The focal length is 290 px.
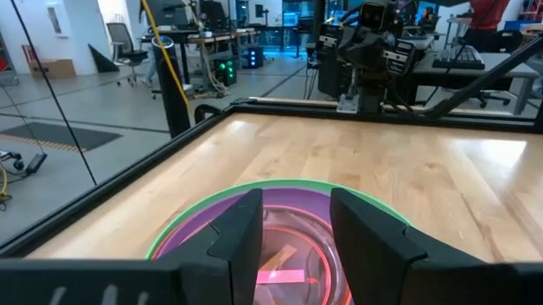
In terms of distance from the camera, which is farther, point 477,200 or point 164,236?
point 477,200

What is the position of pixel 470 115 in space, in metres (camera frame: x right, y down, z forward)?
(0.488, -0.092, 0.698)

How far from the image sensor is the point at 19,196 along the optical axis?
2159 millimetres

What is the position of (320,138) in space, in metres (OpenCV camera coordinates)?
(0.104, -0.029, 0.620)

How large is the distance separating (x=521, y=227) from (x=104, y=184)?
0.559 metres

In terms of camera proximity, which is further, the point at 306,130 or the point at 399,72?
the point at 306,130

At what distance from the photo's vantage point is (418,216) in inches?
14.46

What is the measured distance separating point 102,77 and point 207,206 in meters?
6.934

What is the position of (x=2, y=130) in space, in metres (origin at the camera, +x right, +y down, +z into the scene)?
(-3.280, -0.274, 3.434)

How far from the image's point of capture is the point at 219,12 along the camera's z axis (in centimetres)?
482.7

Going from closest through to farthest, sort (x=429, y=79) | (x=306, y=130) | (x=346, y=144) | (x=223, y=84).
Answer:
1. (x=346, y=144)
2. (x=306, y=130)
3. (x=429, y=79)
4. (x=223, y=84)

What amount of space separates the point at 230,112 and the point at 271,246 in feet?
1.876

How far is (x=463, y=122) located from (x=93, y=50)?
7.162 metres

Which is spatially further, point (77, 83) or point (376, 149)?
point (77, 83)

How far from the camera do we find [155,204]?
15.90 inches

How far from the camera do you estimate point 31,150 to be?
9.493ft

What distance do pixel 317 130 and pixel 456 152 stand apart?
28.2cm

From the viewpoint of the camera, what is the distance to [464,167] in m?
0.483

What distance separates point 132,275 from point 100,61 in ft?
24.235

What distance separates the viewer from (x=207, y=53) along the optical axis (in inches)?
192.02

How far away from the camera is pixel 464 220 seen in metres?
0.356

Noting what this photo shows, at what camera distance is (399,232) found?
0.070 metres

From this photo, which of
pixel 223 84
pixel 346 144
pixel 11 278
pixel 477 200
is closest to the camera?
pixel 11 278
